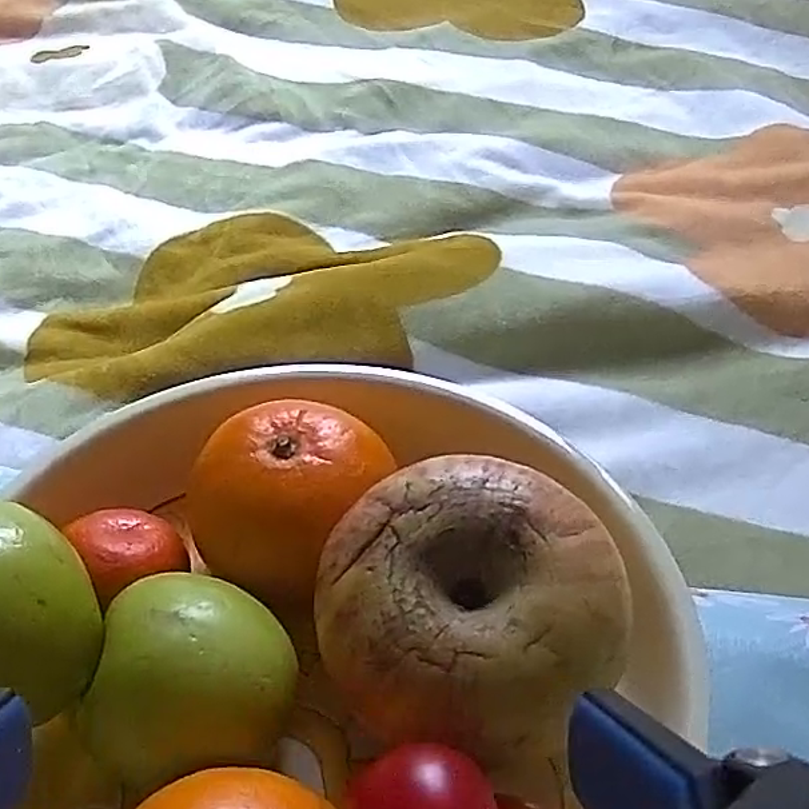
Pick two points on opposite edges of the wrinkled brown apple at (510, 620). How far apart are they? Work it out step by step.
True span ≈ 6.9 cm
Endpoints: (321, 562), (625, 655)
Span in pixels = √((625 - 321)² + (655 - 562)²) = 318 px
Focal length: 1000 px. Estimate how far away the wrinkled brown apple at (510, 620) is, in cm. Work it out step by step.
Depth = focal length · true span / span in pixels = 1000 · 6.9 / 318 = 21.7 cm
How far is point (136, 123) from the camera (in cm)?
83.7
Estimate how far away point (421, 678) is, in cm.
19.9
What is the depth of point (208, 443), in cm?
27.2
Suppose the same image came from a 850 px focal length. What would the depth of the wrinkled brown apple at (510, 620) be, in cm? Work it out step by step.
Depth = focal length · true span / span in pixels = 850 · 6.9 / 318 = 18.4 cm
